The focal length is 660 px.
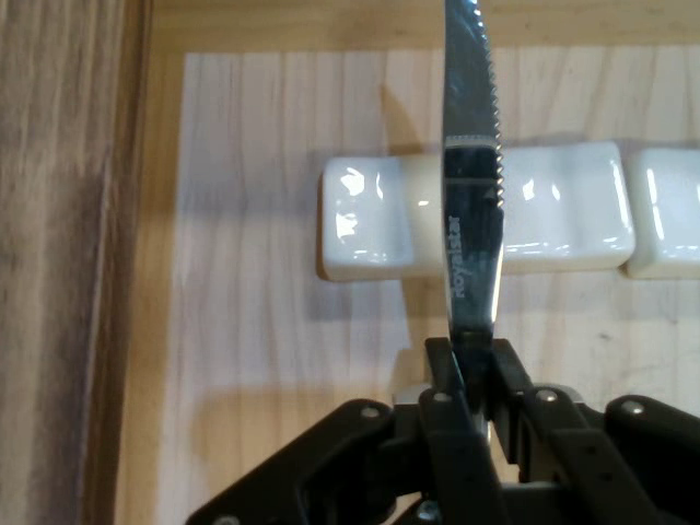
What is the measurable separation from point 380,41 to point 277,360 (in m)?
0.14

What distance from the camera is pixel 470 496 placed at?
98 mm

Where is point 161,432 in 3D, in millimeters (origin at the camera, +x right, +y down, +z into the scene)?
(-72, 65, 253)

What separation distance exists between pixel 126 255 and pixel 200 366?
10.9 centimetres

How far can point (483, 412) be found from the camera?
17.2 cm

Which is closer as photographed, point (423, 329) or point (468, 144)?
point (468, 144)

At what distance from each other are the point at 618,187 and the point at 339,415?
153 millimetres

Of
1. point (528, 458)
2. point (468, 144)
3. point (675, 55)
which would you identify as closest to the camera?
point (528, 458)

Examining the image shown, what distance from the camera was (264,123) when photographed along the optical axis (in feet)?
0.91

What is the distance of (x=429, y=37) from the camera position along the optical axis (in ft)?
0.89

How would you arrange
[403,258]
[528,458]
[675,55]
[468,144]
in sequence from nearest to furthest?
[528,458] < [468,144] < [403,258] < [675,55]

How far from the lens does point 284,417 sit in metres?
0.25

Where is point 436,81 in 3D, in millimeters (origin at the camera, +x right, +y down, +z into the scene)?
(36, -75, 275)

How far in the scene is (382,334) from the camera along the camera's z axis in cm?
25.4

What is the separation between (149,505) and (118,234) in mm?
136

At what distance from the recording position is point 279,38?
276mm

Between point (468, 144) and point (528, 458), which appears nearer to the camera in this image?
point (528, 458)

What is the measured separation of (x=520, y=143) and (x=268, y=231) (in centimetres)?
10.7

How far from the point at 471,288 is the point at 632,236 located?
92 mm

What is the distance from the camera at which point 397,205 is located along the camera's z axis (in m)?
0.24

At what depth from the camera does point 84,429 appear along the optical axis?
0.14 metres

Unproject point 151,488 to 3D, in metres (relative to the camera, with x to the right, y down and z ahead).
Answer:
(-0.074, 0.085, 0.248)
